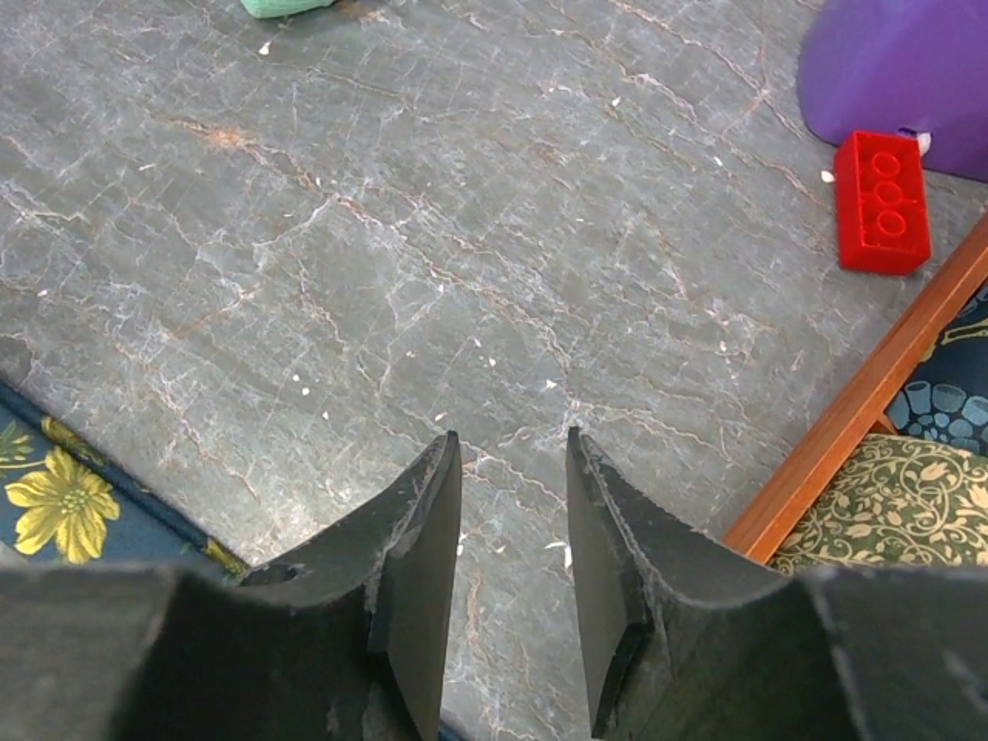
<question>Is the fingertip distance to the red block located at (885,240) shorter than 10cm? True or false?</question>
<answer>False.</answer>
